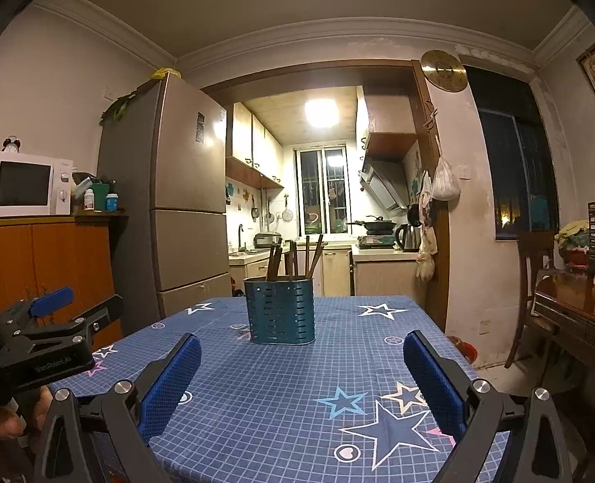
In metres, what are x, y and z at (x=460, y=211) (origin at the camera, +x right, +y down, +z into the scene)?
(0.963, -0.197, 1.269)

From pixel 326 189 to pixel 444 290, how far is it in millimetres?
2658

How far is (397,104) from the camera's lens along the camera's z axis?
5.171 ft

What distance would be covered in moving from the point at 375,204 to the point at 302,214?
1.10m

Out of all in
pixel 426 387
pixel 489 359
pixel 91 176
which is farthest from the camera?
pixel 489 359

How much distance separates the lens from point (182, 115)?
41.04 inches

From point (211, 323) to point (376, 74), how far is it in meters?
1.81

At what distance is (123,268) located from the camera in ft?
3.30

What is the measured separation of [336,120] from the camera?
2.81m

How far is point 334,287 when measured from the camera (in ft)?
10.36

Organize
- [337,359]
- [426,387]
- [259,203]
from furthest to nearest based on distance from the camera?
1. [259,203]
2. [337,359]
3. [426,387]

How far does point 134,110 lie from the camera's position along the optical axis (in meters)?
0.99

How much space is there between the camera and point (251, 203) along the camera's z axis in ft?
11.16

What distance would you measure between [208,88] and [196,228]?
1.20 metres

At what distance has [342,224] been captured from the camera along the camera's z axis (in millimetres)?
3706

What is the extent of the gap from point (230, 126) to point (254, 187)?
146.0 cm

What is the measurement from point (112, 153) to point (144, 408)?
148.6 cm

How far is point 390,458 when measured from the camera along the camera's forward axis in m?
0.17

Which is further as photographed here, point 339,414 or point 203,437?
point 339,414

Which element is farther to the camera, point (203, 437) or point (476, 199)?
point (476, 199)

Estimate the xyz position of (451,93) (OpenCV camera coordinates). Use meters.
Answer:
(1.003, -1.006, 1.235)

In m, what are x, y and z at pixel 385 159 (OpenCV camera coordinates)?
(0.836, -0.792, 2.223)

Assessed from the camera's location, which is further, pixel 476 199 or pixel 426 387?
pixel 476 199
